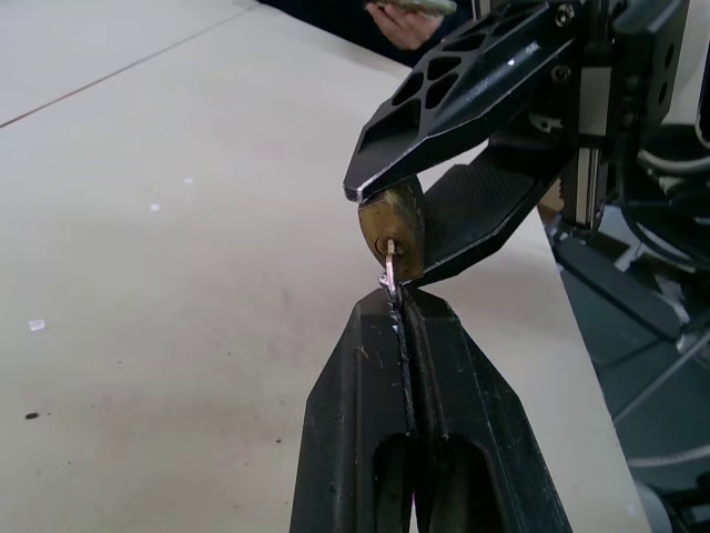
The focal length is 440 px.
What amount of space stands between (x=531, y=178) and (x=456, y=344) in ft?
0.278

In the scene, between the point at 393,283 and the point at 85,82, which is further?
the point at 85,82

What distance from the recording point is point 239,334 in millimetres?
201

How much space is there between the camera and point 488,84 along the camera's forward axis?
98 mm

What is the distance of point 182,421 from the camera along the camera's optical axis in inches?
6.40

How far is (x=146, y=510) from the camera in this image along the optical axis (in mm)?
138

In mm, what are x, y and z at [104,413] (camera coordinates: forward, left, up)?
(154, 89, -52)

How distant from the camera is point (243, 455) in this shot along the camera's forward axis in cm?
16.2

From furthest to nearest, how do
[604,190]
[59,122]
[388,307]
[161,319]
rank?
[59,122]
[161,319]
[604,190]
[388,307]

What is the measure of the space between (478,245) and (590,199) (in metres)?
0.053

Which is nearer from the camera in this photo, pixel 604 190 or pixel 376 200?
pixel 376 200

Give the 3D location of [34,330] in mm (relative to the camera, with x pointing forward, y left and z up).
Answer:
(166, 122, -24)

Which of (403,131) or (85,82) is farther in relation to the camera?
(85,82)

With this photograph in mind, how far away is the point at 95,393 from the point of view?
0.158 m

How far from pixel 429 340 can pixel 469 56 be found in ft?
0.220

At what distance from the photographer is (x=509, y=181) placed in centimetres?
13.6

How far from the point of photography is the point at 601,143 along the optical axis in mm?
128

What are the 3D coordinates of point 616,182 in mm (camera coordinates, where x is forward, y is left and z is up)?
(145, -87, 28)

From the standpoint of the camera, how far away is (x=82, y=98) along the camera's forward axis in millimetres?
283

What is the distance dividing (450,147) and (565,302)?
26.3 centimetres

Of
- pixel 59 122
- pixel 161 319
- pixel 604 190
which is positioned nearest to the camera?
pixel 604 190

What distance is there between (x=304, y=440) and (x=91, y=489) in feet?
0.378

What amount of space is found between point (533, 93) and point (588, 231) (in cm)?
6.2
